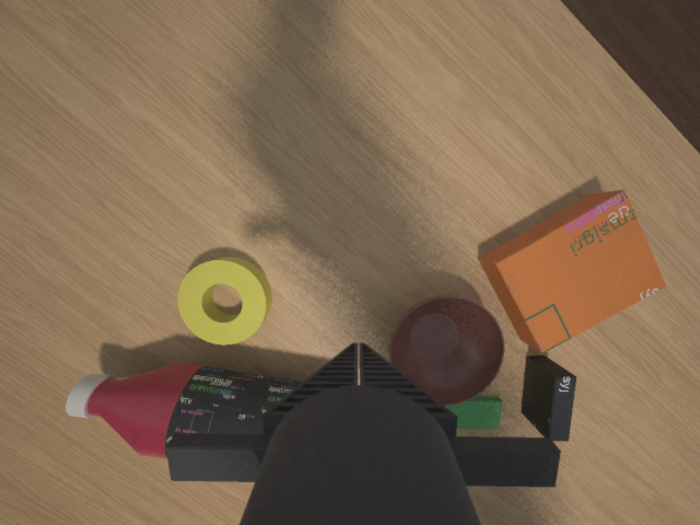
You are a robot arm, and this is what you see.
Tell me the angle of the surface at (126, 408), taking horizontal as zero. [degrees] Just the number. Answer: 37
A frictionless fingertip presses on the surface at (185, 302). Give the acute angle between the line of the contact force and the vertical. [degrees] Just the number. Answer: 0
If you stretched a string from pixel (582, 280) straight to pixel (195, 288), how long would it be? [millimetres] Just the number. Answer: 298
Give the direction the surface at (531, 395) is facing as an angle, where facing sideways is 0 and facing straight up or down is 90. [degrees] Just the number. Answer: 0
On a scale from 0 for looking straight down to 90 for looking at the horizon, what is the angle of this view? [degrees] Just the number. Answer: 8
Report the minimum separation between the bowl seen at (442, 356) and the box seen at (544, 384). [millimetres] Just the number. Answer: 42
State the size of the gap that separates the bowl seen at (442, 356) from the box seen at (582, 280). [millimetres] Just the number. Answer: 20
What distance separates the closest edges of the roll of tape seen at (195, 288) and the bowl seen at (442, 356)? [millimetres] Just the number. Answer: 101
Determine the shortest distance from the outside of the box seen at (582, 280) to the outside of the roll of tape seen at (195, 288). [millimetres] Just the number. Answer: 178
